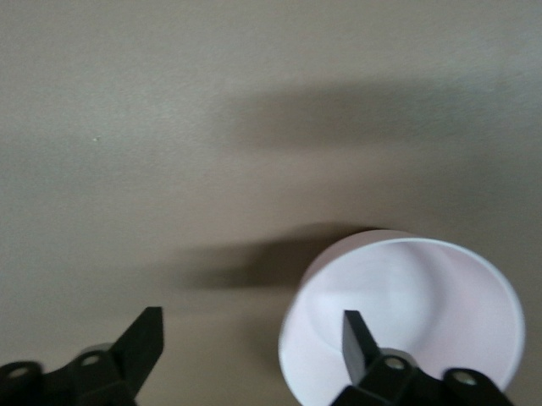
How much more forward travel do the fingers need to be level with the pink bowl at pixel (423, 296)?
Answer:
The axial distance from the jaws to the pink bowl at pixel (423, 296) is 3.4 cm.
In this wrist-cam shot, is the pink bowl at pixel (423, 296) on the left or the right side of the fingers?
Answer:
To grasp the pink bowl at pixel (423, 296), the jaws have to slide right.
